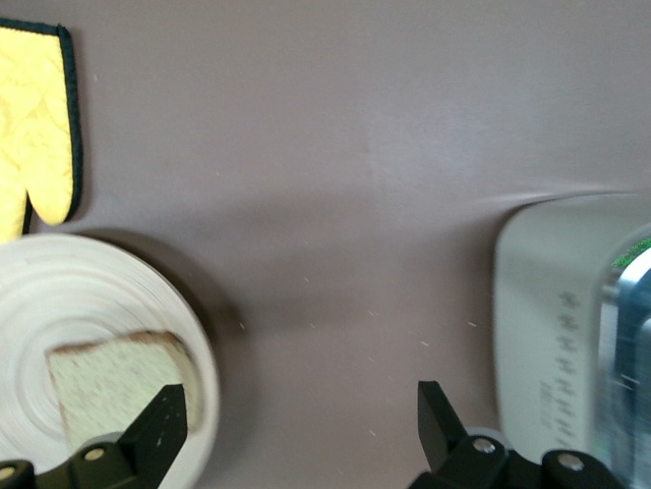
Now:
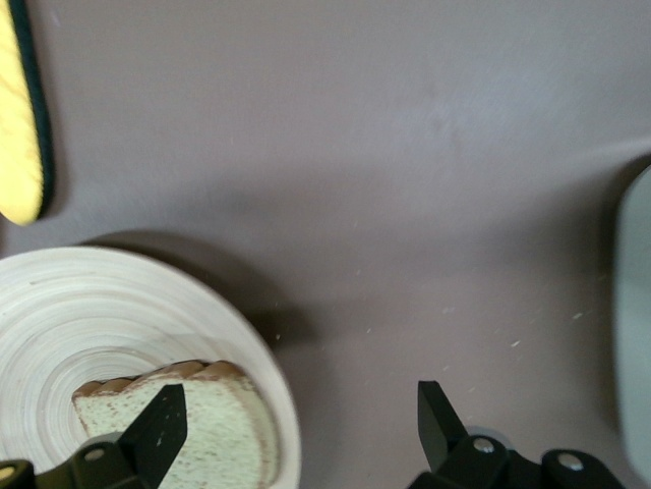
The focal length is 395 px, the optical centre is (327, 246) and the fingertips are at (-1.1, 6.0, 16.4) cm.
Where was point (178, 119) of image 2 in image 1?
[179, 155]
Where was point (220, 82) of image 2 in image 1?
[213, 130]
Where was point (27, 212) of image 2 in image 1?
[58, 215]
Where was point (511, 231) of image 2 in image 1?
[422, 255]
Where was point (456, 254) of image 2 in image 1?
[380, 270]
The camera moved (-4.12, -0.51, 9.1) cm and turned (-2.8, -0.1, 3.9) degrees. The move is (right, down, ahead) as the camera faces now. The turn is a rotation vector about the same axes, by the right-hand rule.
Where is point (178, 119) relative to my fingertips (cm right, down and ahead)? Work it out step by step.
Same point in image 1: (179, 155)
Lens distortion: small
Without the rotation = (179, 155) rotated by (2.8, 0.1, -3.9) degrees = (171, 145)
Disparity in y = 145 - 119 = 26 px
Pixels from centre = 145 - 246 = -101 px
Depth = (focal length * move down - pixels from centre * move ahead) / disparity = (395 * (-0.51) - (-101) * 9.1) / 26 = (-201.45 - (-919.1)) / 26 = 717.65 / 26 = 27.6 cm
Right of the camera = (x - centre x) * depth / focal length = (178 - 327) * 27.6 / 395 = -10.4 cm
Down from the camera = (y - centre y) * depth / focal length = (119 - 246) * 27.6 / 395 = -8.9 cm
From the fingertips = (right, down, depth) - fingertips = (-10.4, -8.9, 27.6) - (-1.1, 6.0, 16.4) = (-9.3, -14.9, 11.2) cm
Between the fingers? no
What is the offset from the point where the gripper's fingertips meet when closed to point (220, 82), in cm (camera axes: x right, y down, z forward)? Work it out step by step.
Same point in image 1: (213, 130)
Lens distortion: small
Without the rotation = (213, 130) rotated by (2.8, 0.1, -3.9) degrees = (204, 117)
Disparity in y = 117 - 82 = 35 px
Pixels from centre = 117 - 246 = -129 px
Depth = (focal length * move down - pixels from centre * move ahead) / disparity = (395 * (-0.51) - (-129) * 9.1) / 35 = (-201.45 - (-1173.9)) / 35 = 972.45 / 35 = 27.8 cm
Right of the camera = (x - centre x) * depth / focal length = (220 - 327) * 27.8 / 395 = -7.5 cm
Down from the camera = (y - centre y) * depth / focal length = (82 - 246) * 27.8 / 395 = -11.5 cm
From the fingertips = (right, down, depth) - fingertips = (-7.5, -11.5, 27.8) - (-1.1, 6.0, 16.4) = (-6.4, -17.5, 11.4) cm
Between the fingers? no
